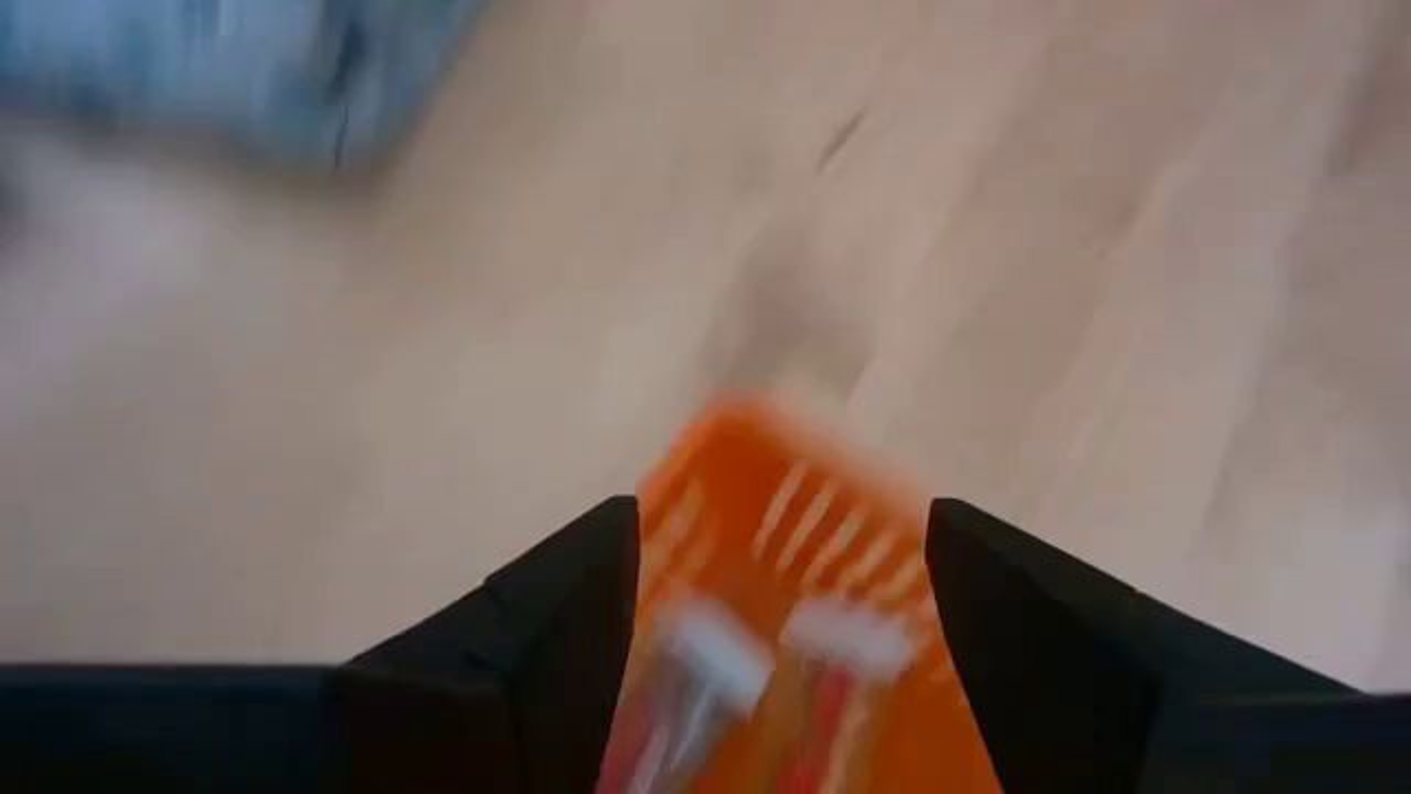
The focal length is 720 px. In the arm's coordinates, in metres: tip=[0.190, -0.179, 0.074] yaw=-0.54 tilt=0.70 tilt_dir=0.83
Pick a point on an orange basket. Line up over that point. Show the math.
Orange basket: pixel (783, 596)
Going straight down, the gripper lands at: (700, 581)
Offset right in the picture ≈ 0.022 m
Offset up in the picture ≈ -0.003 m
Picture right, in the arm's axes = (cos(yaw), sin(yaw)) = (cos(-0.54), sin(-0.54)) = (0.858, -0.514)
Picture up, in the arm's axes = (-sin(yaw), cos(yaw)) = (0.514, 0.858)
Move = offset right × picture right + offset up × picture up = 0.022 × (0.858, -0.514) + (-0.003) × (0.514, 0.858) = (0.017, -0.014) m
Target = tip + move = (0.190, -0.179) + (0.017, -0.014) = (0.207, -0.193) m
Length of the move = √(0.017² + (-0.014)²) = 0.022 m
Lined up before the move (within 0.02 m)? 0.022 ≥ 0.02, so no
